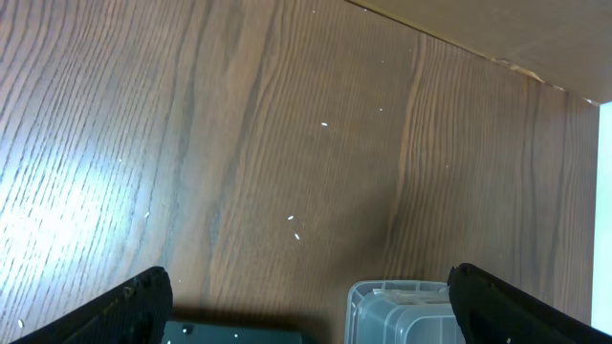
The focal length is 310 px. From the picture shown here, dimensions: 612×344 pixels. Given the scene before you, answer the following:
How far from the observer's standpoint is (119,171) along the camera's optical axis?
0.960 feet

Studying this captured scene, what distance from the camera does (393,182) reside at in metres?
0.375

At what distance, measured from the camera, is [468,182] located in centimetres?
40.7

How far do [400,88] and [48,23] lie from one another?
0.375 m

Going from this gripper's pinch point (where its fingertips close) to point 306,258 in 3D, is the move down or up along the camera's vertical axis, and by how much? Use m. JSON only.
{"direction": "down", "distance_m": 0.059}

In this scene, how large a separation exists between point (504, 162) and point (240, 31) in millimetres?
386

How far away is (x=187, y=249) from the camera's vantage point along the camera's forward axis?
303 millimetres

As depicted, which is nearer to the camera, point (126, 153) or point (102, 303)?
point (102, 303)

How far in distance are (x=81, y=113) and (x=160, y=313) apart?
279mm

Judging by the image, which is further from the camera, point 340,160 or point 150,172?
point 340,160

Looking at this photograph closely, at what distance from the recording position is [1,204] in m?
0.264

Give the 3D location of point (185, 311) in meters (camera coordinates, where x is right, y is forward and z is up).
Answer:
(-0.118, 0.296, -0.134)

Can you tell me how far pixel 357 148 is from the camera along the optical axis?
0.365 metres

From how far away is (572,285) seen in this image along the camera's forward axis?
0.444m

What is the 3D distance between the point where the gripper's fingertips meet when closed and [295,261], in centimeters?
24.4

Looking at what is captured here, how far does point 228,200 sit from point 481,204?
326mm

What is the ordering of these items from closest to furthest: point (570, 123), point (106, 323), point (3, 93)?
point (106, 323) → point (3, 93) → point (570, 123)

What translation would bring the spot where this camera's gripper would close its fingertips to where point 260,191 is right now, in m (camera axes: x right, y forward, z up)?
(-0.049, 0.233, 0.014)

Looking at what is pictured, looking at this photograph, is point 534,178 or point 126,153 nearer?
point 126,153

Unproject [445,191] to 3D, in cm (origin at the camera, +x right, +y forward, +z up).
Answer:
(17.4, 39.5, -2.4)

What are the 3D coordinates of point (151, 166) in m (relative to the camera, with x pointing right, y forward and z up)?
(-0.152, 0.301, 0.006)

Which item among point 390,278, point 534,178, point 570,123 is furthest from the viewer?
point 570,123

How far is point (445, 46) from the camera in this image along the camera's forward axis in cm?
41.8

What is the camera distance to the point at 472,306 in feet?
0.277

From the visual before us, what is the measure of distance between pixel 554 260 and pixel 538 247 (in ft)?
0.112

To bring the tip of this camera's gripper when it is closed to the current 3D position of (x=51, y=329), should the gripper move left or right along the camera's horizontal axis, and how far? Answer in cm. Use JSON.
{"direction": "left", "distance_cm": 4.8}

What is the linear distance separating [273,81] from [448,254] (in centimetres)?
30.0
